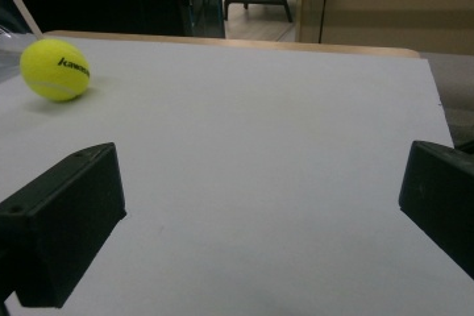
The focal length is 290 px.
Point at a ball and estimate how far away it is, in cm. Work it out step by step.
Position in the image: (54, 69)
Edges: (33, 91), (77, 48)
Size in the image = sqrt((77 - 33)^2 + (91 - 48)^2) = 62 px
Physical size: about 6.7 cm
Depth = focal length * physical size / size in the image = 290 * 6.7 / 62 = 31.3 cm
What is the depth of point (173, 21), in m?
1.667
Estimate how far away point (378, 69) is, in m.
0.339
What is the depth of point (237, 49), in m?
0.439
